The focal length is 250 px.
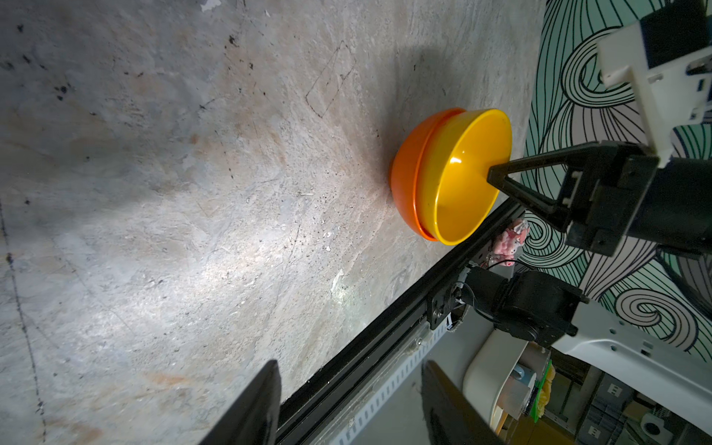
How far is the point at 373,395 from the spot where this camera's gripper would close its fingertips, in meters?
0.293

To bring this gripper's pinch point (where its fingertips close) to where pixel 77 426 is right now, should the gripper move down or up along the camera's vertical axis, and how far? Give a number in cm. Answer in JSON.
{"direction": "down", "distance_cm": 5.3}

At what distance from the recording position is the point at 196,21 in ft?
0.429

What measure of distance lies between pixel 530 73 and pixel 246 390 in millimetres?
577

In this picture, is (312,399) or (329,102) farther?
(312,399)

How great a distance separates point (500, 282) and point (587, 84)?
391 mm

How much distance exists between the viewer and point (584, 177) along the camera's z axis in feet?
0.628

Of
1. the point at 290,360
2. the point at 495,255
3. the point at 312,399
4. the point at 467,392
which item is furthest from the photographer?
the point at 467,392

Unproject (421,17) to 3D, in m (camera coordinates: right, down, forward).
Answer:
(0.067, -0.186, 0.234)

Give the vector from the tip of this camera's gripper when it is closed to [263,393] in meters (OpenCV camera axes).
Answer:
(-0.025, -0.005, -0.019)

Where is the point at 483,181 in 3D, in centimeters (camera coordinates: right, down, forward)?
(13.7, -4.6, 25.7)

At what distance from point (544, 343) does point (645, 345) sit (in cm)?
9.4

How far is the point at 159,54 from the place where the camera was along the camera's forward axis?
125 millimetres

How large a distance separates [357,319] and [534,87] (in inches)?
22.28

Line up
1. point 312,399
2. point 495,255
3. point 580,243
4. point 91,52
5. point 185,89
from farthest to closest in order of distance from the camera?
point 495,255 → point 312,399 → point 580,243 → point 185,89 → point 91,52

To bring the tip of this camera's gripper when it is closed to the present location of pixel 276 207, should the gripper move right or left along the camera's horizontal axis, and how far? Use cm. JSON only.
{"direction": "left", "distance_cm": 5.4}

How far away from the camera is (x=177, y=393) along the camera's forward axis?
0.562ft

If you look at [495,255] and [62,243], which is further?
[495,255]

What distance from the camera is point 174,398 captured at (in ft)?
0.562

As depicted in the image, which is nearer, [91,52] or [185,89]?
[91,52]

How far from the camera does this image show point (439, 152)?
18.7 cm

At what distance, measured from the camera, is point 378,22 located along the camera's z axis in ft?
0.670

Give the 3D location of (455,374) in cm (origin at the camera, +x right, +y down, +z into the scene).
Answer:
(23.6, 30.5, 55.9)

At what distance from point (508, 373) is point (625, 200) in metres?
0.535

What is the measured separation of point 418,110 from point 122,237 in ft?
0.859

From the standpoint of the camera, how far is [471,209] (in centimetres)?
26.2

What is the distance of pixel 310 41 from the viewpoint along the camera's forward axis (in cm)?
17.2
